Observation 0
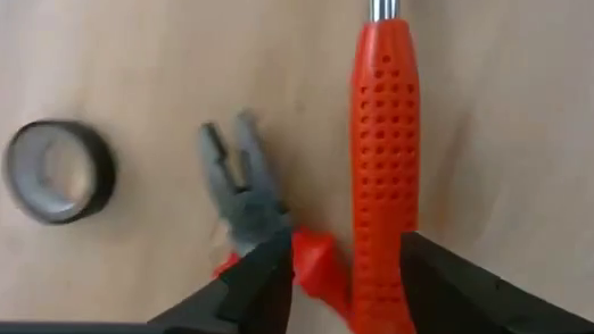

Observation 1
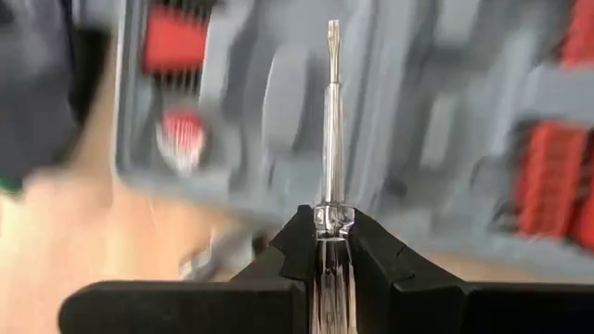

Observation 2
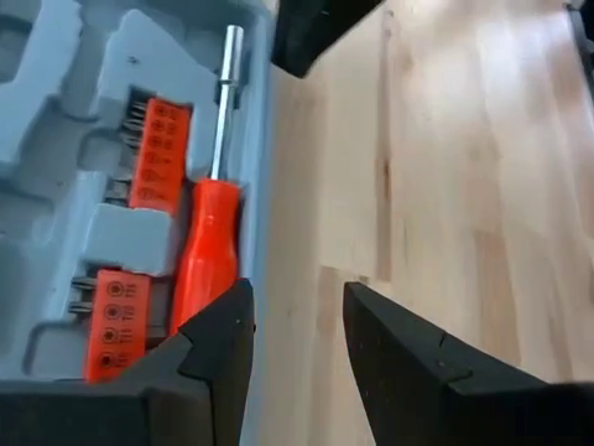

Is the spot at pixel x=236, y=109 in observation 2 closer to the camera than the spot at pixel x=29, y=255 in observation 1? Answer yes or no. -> Yes.
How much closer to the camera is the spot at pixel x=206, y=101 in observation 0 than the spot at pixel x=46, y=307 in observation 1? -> 55 millimetres.
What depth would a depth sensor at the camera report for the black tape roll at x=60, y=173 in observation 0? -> 159 millimetres.
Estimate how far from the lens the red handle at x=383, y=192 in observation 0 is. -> 119 millimetres.
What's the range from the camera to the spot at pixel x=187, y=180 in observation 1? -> 160 millimetres.
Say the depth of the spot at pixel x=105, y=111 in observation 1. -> 183 millimetres.
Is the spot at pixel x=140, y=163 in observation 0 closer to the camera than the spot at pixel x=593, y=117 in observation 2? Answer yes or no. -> Yes.
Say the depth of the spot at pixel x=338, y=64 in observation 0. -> 141 millimetres.
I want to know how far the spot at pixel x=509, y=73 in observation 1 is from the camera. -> 135 millimetres.
